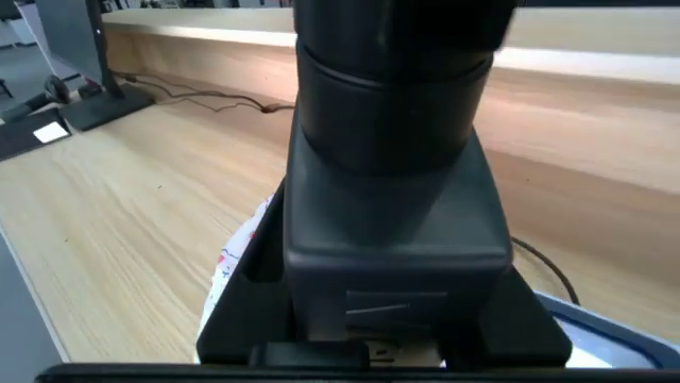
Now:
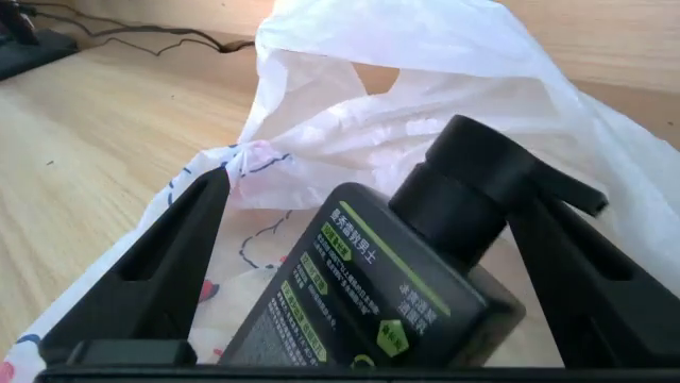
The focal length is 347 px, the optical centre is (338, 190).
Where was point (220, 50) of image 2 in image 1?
[262, 110]
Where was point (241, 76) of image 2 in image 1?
[280, 132]
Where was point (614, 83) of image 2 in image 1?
[509, 154]
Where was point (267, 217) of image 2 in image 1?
hidden
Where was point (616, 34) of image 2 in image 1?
[506, 128]
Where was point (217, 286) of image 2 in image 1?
hidden
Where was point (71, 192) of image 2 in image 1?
[180, 205]
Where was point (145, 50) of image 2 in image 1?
[208, 107]
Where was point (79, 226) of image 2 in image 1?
[190, 225]
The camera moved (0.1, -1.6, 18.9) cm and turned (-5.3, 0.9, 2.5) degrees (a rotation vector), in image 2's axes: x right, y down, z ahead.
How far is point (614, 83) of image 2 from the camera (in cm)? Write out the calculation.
In image 1: (509, 154)
Lens distortion: small
Without the rotation = (509, 154) rotated by (5.3, -0.9, -2.5) degrees = (502, 114)
Disparity in x = 502 - 614 = -112 px
Pixels from centre = 502 - 338 = 164 px
Depth = (focal length · move right - pixels from centre · move ahead) / disparity = (347 · 0.1 - 164 · 18.9) / (-112) = (34.7 - 3099.6) / (-112) = -3064.9 / (-112) = 27.4 cm
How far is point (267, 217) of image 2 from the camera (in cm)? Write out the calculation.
In image 1: hidden, so can't triangulate
Depth by eye ≈ 22.3 cm
